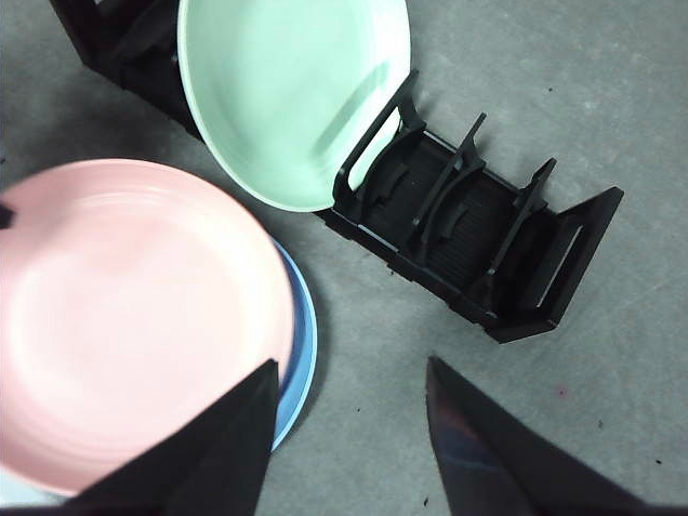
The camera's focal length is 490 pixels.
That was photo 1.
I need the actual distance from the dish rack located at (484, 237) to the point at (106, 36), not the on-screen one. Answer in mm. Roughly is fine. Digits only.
324
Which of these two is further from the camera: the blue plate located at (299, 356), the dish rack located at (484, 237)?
dish rack
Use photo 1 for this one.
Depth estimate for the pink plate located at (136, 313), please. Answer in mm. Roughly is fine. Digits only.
320
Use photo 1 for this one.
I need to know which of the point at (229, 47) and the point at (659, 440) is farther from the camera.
point at (659, 440)
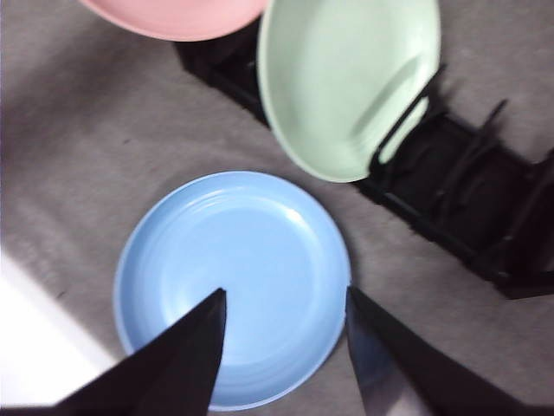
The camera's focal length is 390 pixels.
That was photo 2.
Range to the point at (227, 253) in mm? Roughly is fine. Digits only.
360
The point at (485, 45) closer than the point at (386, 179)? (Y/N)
N.
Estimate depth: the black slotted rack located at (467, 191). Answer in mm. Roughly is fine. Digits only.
365
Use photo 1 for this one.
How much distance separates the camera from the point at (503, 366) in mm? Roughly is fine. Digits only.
373
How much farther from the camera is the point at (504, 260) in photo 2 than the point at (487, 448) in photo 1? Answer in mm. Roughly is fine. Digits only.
252
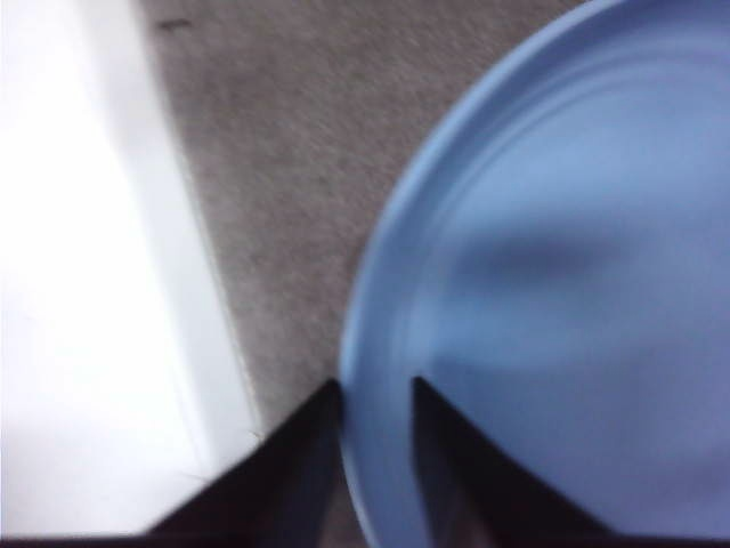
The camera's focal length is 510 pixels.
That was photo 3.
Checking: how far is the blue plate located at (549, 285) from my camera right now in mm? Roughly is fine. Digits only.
134
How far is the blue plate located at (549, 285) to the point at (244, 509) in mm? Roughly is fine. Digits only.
94
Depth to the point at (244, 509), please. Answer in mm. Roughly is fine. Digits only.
72
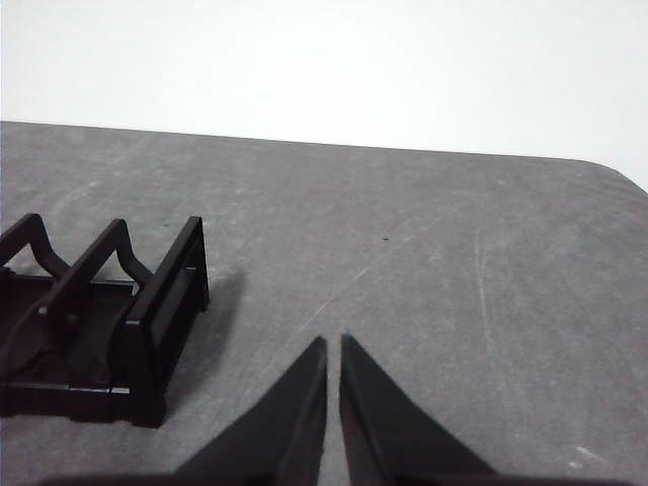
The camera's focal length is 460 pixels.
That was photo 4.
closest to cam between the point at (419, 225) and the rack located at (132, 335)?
rack located at (132, 335)
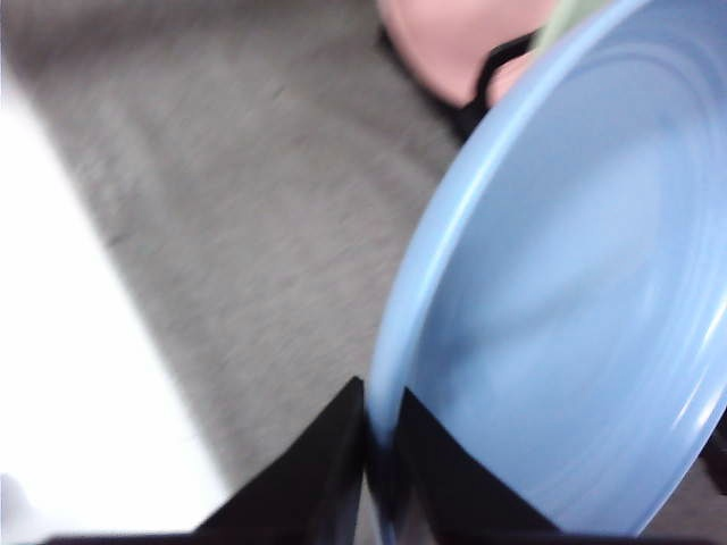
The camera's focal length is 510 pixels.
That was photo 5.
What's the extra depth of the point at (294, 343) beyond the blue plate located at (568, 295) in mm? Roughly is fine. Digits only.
138
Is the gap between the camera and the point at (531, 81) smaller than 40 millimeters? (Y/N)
N.
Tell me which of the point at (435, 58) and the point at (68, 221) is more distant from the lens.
point at (435, 58)
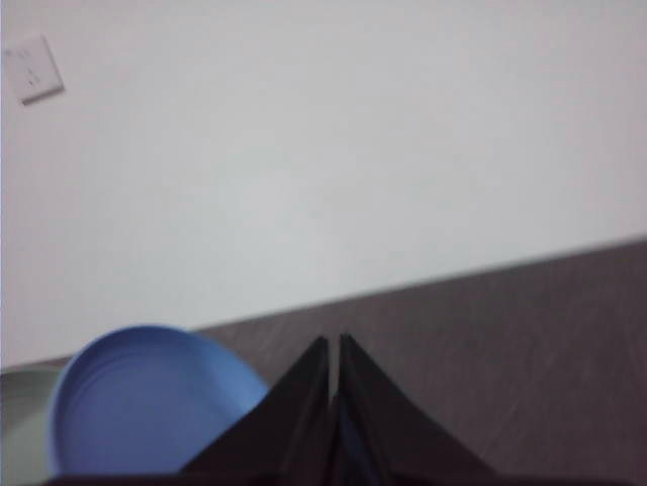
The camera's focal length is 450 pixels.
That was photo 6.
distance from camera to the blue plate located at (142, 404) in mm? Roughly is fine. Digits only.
340
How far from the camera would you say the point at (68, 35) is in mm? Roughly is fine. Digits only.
734
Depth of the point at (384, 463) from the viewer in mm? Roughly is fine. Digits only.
68
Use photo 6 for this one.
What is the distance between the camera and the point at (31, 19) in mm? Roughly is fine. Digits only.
736
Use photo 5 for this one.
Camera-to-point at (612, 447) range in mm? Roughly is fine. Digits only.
194
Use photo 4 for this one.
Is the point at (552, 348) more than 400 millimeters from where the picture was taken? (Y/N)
N.
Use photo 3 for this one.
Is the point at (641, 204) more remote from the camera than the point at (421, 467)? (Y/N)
Y.
